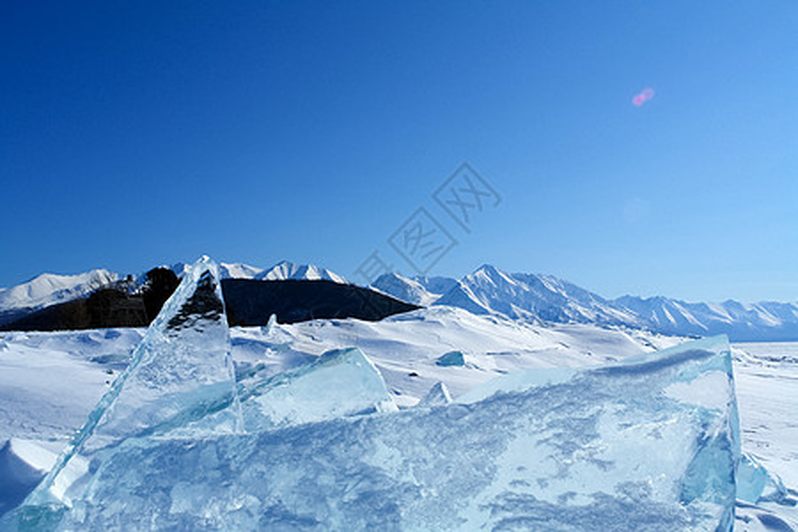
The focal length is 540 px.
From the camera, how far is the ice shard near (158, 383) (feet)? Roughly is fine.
The camera is 4 feet from the ice shard near (158, 383).
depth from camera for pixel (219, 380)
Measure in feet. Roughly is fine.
It's 4 feet away.
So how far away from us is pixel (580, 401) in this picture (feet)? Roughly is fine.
Around 4 feet.
